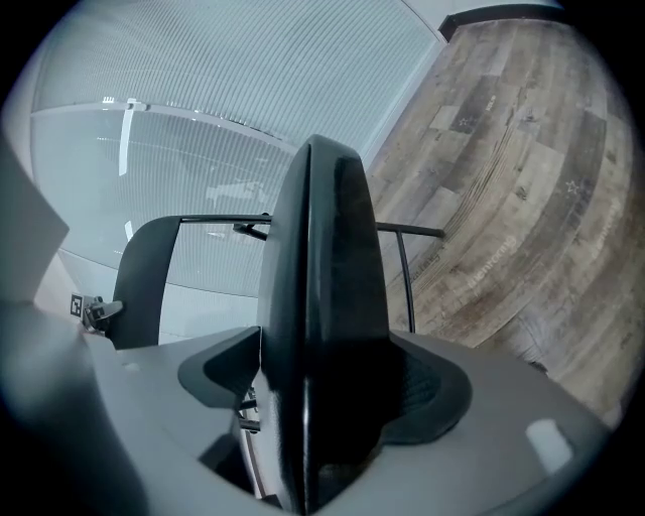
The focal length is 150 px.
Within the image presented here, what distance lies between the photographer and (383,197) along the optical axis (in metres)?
0.625

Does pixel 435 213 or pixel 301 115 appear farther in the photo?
pixel 301 115

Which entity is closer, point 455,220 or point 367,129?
point 455,220

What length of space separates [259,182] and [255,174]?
0.044m

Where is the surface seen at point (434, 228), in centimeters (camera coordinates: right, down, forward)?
(36.0, -8.8, 41.4)

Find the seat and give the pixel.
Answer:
(329, 302)

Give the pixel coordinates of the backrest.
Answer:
(141, 272)

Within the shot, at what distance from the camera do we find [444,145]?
0.395 metres

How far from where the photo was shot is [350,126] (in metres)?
0.606

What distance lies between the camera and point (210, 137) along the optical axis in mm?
476

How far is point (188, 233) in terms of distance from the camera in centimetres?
72.6

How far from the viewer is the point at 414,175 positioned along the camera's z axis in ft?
1.638

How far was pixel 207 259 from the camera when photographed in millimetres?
875

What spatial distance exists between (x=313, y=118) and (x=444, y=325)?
926 mm

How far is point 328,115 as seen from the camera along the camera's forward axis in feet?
1.814

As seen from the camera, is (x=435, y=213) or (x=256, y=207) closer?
(x=435, y=213)

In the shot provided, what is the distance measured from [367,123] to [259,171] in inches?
23.42

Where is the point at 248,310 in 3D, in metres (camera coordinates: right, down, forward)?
(-0.708, 0.533, 1.346)

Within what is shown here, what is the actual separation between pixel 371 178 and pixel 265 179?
535 mm
